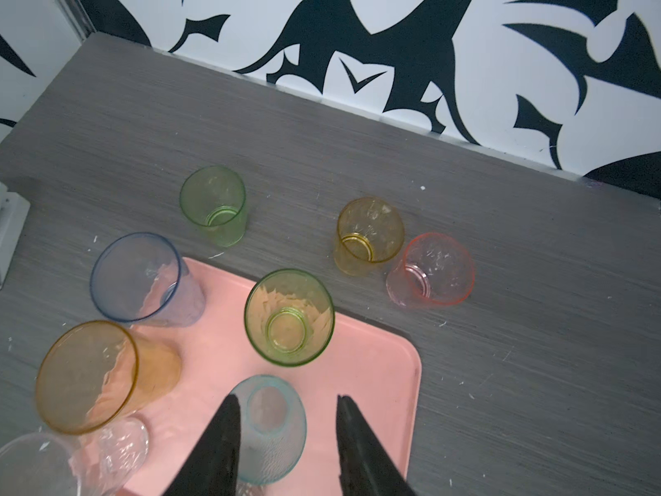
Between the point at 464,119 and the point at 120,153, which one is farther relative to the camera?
the point at 464,119

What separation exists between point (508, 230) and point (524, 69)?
22.6 centimetres

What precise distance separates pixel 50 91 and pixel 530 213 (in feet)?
2.888

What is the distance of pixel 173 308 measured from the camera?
250 mm

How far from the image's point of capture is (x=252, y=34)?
0.491 m

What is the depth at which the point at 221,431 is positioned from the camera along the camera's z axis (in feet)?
0.234

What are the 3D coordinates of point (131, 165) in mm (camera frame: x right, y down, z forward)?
(-338, -131, 427)

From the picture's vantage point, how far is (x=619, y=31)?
41.0 centimetres

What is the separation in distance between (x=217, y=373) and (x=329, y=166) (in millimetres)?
351

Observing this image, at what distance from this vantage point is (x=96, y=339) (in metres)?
0.224

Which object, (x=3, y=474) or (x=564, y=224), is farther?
(x=564, y=224)

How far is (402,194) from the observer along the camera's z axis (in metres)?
0.490

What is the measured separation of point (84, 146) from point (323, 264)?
453mm

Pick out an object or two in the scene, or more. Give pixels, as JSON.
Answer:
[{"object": "teal glass", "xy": [268, 424]}]

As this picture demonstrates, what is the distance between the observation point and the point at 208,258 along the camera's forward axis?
1.303ft

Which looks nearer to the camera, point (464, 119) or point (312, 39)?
point (312, 39)

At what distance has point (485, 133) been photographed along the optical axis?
0.559 meters

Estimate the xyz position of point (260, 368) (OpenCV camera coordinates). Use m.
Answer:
(-0.094, 0.150, 0.357)
